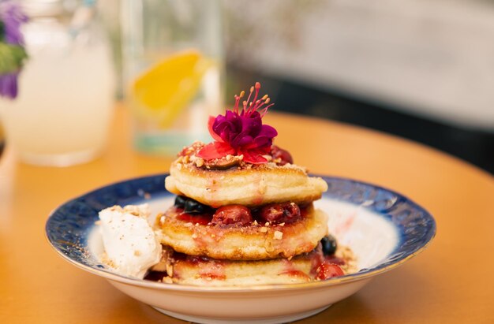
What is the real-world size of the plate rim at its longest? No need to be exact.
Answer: 20 centimeters
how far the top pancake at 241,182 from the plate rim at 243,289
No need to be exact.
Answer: 8 centimeters
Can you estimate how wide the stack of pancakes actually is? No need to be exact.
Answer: 9 centimeters
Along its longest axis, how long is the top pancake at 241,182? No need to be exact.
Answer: 9 centimeters
